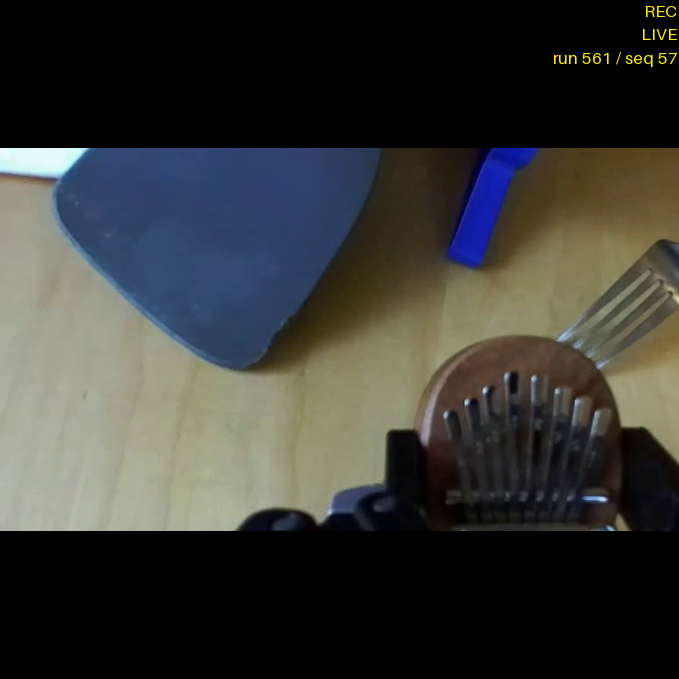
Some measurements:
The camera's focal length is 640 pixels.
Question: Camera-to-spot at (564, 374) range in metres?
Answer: About 0.153 m.

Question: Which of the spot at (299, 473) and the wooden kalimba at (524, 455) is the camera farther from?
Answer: Farther: the spot at (299, 473)

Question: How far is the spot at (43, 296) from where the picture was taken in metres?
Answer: Its depth is about 0.238 m.

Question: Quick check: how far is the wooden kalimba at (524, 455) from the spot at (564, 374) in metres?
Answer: Straight line: 0.022 m.

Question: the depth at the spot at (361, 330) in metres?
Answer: That's 0.257 m.

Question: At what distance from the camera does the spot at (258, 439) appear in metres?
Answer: Maybe 0.239 m.

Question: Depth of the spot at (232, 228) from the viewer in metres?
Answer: Close to 0.239 m.

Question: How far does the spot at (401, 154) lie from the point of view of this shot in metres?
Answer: 0.282 m or so.

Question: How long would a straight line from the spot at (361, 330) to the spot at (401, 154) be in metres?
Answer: Around 0.081 m, point to point.

